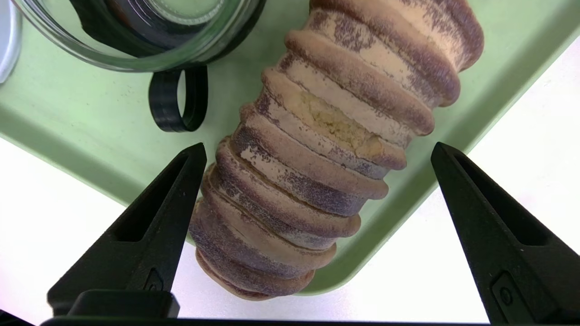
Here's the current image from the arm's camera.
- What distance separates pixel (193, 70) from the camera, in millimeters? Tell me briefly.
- From the viewpoint of this photo, pixel (193, 70) is 122 millimeters away.
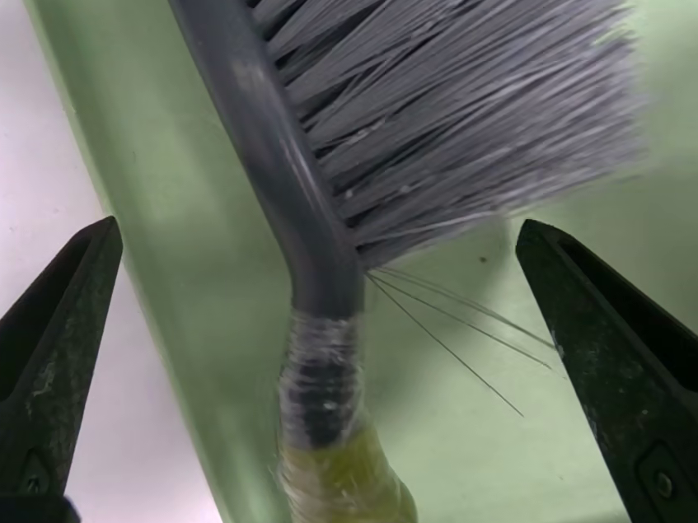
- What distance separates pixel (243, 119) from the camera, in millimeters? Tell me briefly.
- From the viewpoint of this photo, pixel (243, 119) is 101 millimeters away.
